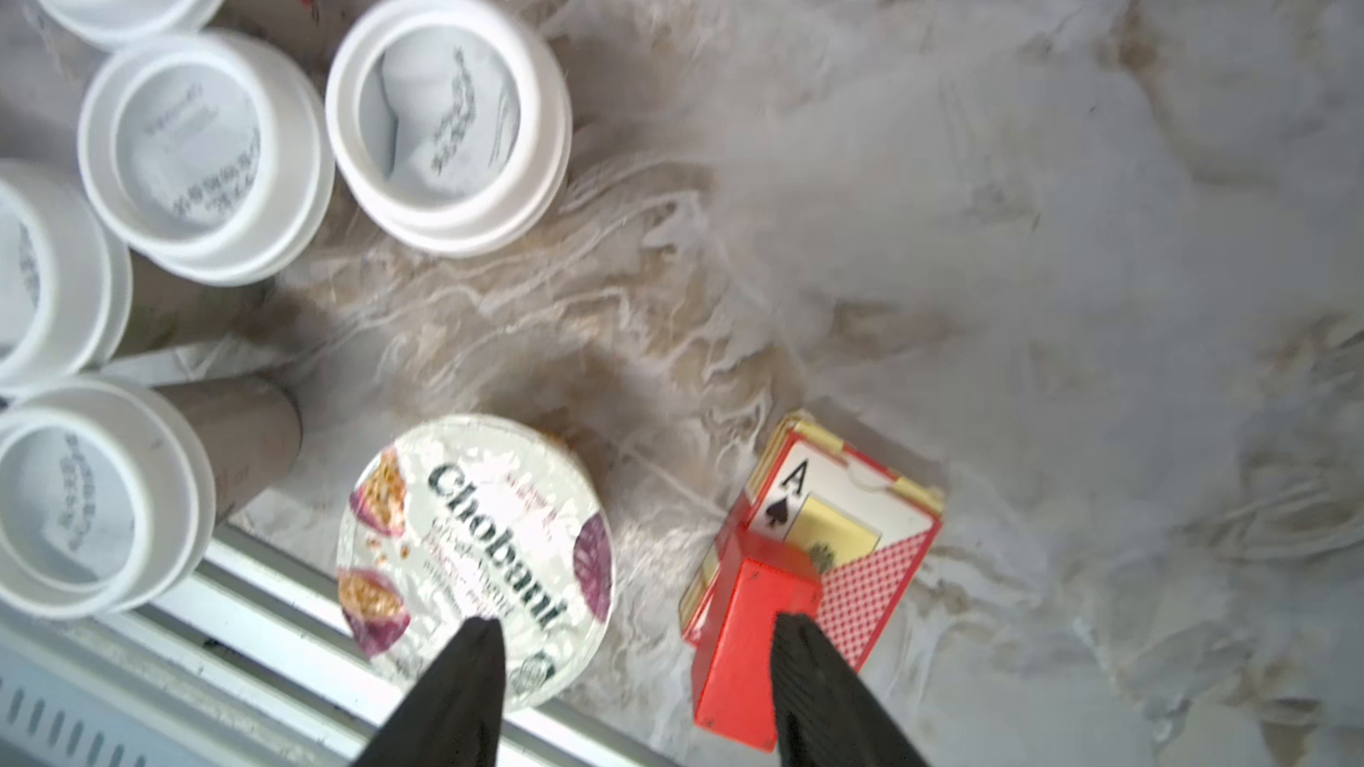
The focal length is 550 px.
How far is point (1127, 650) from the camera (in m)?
0.22
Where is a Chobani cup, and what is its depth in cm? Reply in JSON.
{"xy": [475, 528], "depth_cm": 18.7}
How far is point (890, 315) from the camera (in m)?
0.23
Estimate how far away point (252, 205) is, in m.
0.16
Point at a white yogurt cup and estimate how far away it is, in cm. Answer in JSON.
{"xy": [448, 101], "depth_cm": 17.5}
